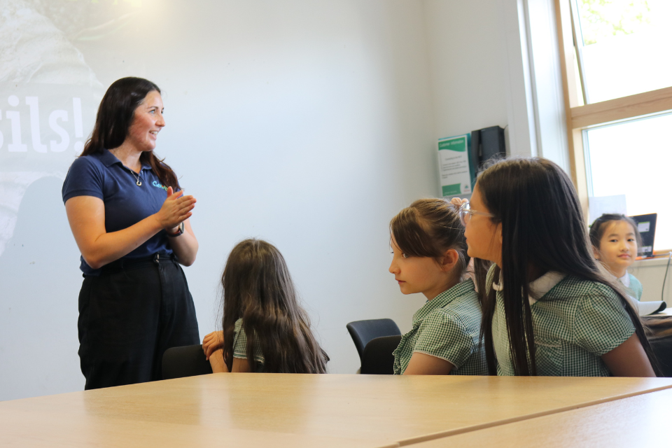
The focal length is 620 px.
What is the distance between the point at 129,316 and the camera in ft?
6.44

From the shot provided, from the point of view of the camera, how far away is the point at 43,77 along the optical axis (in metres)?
2.87

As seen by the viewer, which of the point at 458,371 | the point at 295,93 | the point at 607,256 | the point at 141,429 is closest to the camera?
the point at 141,429

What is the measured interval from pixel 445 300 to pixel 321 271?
233cm

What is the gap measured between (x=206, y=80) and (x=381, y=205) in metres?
1.51

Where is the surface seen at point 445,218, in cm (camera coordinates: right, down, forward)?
(30, -2, 171)

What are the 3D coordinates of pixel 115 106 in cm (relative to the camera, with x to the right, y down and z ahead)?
(-76, -40, 211)

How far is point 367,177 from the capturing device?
4.27 metres

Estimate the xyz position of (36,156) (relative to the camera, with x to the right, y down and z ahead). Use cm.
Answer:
(-138, -31, 283)

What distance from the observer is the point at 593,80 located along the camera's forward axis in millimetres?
4219

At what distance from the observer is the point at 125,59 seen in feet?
10.4

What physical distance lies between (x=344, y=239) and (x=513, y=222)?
9.18 ft

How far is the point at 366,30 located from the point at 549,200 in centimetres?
336

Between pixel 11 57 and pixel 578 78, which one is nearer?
pixel 11 57

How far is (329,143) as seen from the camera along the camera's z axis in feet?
13.3

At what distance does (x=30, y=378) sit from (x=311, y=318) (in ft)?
5.34

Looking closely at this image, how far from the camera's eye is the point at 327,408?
83 centimetres

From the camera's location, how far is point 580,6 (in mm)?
4309

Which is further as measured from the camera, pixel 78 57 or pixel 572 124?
pixel 572 124

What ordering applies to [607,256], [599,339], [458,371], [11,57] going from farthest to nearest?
[607,256], [11,57], [458,371], [599,339]

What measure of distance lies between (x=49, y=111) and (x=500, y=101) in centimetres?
291

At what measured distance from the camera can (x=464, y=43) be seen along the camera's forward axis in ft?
14.9
